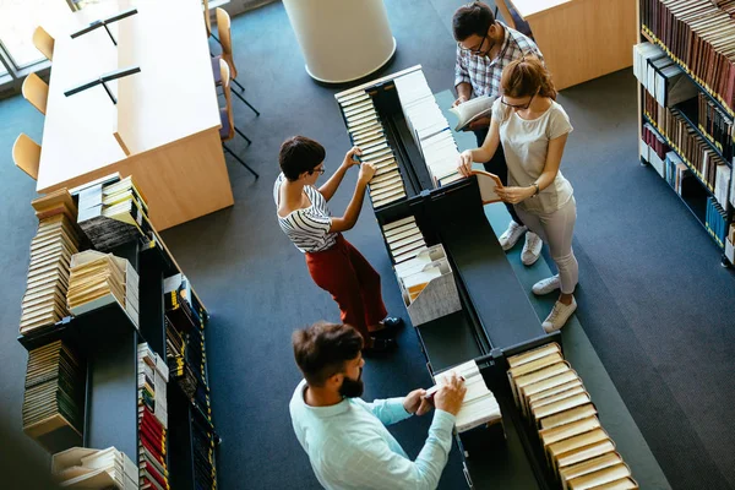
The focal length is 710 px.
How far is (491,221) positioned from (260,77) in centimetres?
358

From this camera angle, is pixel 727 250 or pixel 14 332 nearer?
pixel 727 250

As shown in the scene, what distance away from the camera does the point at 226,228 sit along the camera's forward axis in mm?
6094

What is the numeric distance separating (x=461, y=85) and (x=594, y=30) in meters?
2.10

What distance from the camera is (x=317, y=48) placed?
6.88m

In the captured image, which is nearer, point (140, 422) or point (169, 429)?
point (140, 422)

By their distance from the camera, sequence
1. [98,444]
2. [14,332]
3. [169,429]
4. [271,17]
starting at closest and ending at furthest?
1. [98,444]
2. [169,429]
3. [14,332]
4. [271,17]

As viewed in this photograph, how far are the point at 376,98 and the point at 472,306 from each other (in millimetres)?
1744

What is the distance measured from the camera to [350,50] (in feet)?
22.7

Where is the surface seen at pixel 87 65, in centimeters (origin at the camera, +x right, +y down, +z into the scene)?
(-274, -176, 697)

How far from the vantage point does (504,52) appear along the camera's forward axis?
13.2 ft

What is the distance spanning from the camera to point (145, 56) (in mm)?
6742

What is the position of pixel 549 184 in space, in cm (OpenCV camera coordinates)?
(94, -31, 368)

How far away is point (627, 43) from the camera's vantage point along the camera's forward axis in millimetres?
6098

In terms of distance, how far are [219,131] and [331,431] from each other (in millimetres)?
4045

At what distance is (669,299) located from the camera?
4461mm

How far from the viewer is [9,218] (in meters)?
7.02

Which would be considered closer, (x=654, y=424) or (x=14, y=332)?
(x=654, y=424)

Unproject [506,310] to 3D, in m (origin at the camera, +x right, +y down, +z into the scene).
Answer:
(0.65, 0.31, 3.31)

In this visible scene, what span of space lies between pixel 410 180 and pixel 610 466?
2.09 metres

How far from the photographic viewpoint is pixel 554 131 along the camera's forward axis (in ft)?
11.6

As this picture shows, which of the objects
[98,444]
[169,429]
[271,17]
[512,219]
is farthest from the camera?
[271,17]

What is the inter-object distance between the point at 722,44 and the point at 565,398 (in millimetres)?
2308
